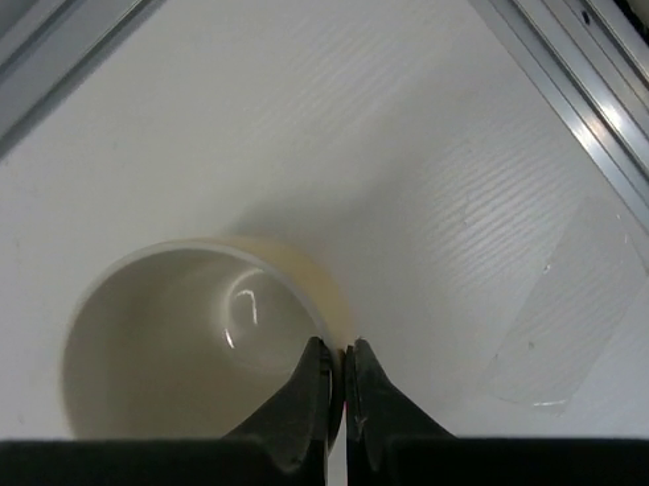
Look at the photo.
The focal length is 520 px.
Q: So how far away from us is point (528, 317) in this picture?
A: About 246 mm.
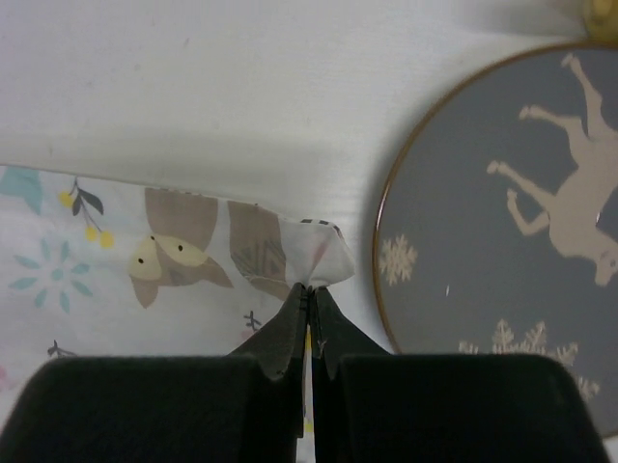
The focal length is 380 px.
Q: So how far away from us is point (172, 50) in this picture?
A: About 197 mm.
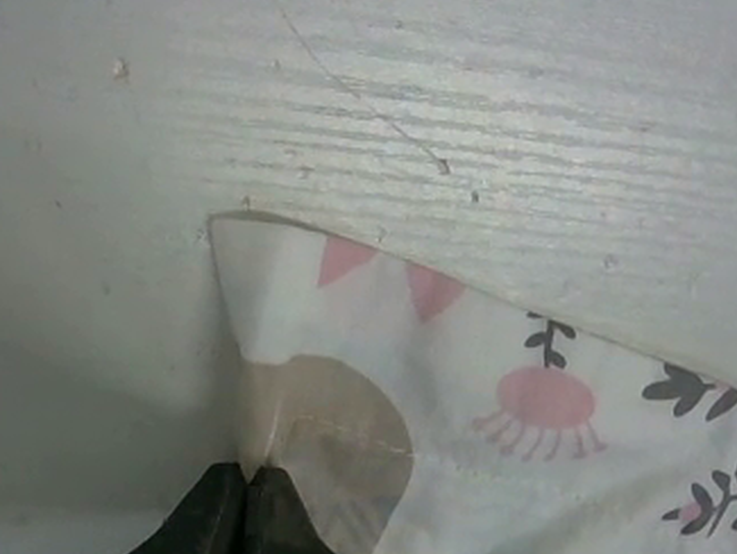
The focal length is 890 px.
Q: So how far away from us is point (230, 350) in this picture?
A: About 137 mm.
